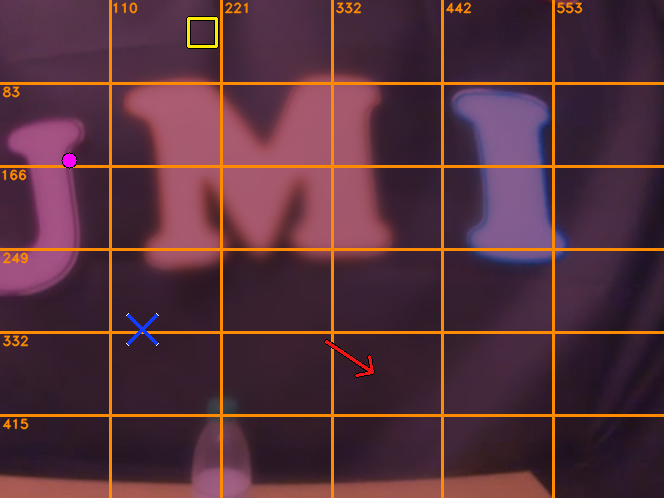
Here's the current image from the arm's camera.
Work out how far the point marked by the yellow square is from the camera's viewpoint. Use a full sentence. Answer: The camera sees the point marked by the yellow square at a depth of 72.4 cm.
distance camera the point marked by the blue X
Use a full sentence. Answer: The point marked by the blue X lies at roughly 71.1 cm from the camera.
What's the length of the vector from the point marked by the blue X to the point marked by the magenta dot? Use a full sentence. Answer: distance from the point marked by the blue X to the point marked by the magenta dot is roughly 29.9 cm
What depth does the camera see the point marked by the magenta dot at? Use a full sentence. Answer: The point marked by the magenta dot is at a depth of 68.9 cm.
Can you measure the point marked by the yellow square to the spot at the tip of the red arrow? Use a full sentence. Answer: Between the point marked by the yellow square and the spot at the tip of the red arrow, the distance is 61.2 cm.
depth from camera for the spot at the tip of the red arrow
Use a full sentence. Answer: By my estimate, the spot at the tip of the red arrow is 76.5 cm from the camera.
